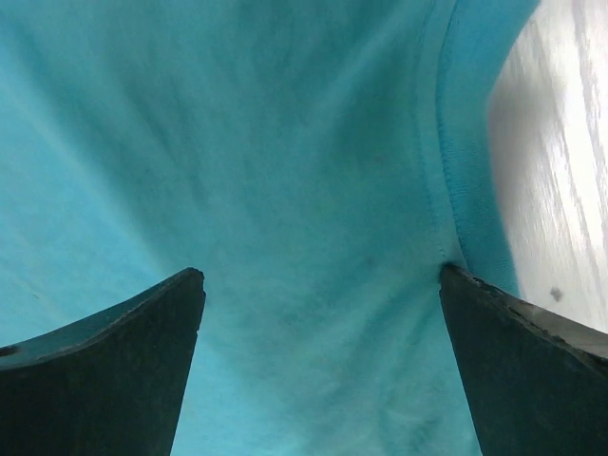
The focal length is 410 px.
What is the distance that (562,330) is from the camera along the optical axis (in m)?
0.084

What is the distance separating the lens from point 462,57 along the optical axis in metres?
0.117

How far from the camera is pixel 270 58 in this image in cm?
13.5

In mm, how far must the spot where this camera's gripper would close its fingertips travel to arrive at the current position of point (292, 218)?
26

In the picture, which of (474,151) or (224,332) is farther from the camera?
(224,332)

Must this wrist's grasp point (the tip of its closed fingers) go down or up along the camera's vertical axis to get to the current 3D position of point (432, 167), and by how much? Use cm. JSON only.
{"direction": "up", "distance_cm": 3.8}

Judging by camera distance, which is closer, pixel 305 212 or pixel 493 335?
pixel 493 335

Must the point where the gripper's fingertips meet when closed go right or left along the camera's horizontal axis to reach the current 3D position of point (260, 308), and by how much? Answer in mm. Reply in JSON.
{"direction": "left", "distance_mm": 26}

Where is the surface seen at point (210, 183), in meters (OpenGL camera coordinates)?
(-0.037, 0.017, -0.164)

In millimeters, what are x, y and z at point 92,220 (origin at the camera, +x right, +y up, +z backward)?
(-97, 3, -192)

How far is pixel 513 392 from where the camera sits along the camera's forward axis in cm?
9.2

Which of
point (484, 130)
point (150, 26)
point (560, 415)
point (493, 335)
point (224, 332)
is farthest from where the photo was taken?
point (224, 332)

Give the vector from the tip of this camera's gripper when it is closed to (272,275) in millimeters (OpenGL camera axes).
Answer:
(-20, -3, -25)

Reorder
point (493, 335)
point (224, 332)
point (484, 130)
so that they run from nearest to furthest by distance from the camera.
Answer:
point (493, 335) → point (484, 130) → point (224, 332)

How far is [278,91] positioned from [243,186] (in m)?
0.039

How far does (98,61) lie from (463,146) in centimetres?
13.6

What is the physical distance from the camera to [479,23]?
0.112 metres

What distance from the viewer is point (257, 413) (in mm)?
218

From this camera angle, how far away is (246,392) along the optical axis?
0.213 meters

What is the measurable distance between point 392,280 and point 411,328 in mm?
23

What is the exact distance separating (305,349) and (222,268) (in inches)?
2.07

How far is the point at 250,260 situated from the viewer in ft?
0.572

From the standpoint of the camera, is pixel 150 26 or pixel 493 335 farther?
pixel 150 26

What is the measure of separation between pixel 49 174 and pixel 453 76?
0.174 m

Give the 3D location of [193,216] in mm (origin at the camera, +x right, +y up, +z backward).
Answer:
(-46, 5, -173)

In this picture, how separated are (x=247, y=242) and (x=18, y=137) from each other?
11.3cm

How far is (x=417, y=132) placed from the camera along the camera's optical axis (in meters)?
0.130
